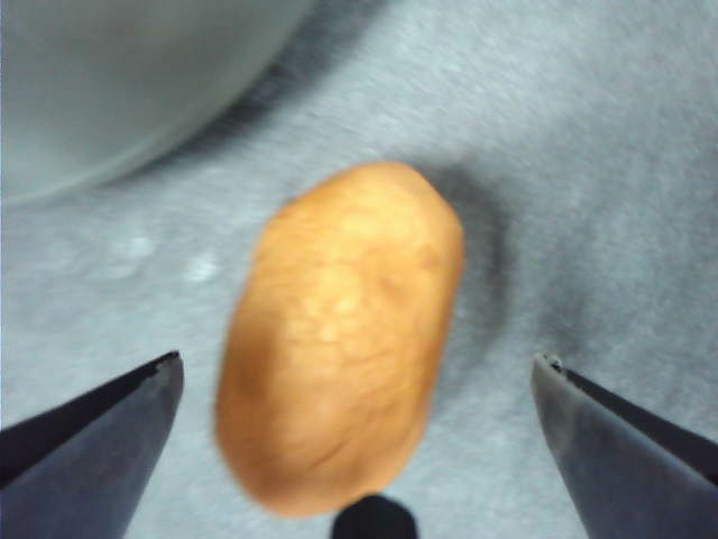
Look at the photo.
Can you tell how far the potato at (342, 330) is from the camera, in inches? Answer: It's roughly 4.4 inches from the lens.
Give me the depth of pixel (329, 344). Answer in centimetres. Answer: Roughly 11.1 centimetres from the viewpoint.
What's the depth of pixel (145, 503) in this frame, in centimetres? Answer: I'd say 17.0 centimetres.
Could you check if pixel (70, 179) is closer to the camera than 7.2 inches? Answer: Yes
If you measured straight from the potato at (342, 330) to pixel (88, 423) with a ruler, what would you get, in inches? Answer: About 2.0 inches apart.
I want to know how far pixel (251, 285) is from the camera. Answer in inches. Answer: Close to 4.8 inches.
